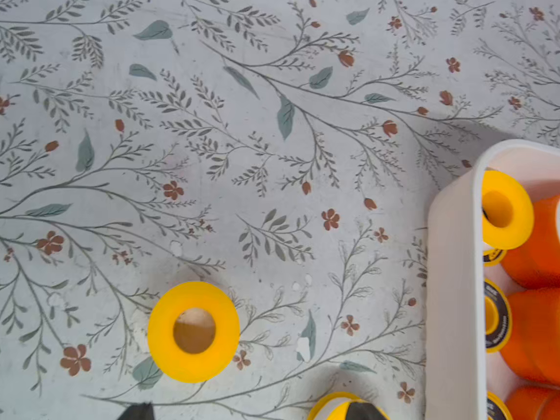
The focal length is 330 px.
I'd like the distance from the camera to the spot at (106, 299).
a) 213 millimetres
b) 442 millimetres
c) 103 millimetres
a) 213 millimetres
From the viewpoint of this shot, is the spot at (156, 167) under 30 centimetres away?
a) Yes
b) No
a) Yes
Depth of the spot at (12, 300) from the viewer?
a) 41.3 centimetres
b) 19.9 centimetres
b) 19.9 centimetres
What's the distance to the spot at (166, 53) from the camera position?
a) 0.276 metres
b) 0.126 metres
a) 0.276 metres
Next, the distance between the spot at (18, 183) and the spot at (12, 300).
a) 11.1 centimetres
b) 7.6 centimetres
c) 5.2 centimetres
b) 7.6 centimetres
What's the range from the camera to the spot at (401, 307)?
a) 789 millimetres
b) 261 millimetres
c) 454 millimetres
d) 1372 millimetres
b) 261 millimetres
